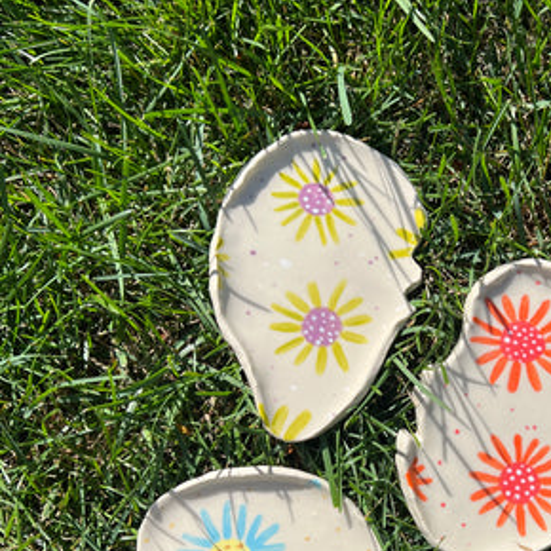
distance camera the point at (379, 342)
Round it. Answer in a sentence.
As far as I can tell, the point at (379, 342) is 26 inches from the camera.
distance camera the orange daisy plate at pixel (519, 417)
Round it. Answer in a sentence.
As far as I can tell, the orange daisy plate at pixel (519, 417) is 26 inches from the camera.
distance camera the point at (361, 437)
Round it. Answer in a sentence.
As far as I can tell, the point at (361, 437) is 26 inches from the camera.
